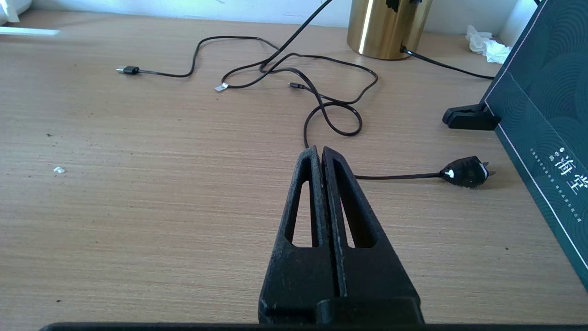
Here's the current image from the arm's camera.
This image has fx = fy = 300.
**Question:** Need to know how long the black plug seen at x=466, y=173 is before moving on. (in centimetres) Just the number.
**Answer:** 4.9

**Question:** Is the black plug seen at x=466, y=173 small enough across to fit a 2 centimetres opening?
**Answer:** No

